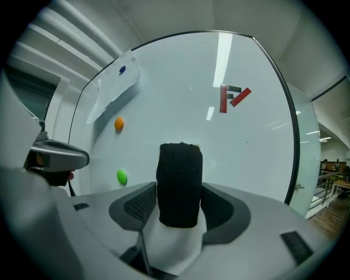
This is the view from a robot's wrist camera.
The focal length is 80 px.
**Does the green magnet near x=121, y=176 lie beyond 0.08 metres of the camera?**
yes

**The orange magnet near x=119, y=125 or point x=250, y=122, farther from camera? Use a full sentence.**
Between point x=250, y=122 and the orange magnet near x=119, y=125, the one that lies farther from the camera is the orange magnet near x=119, y=125.

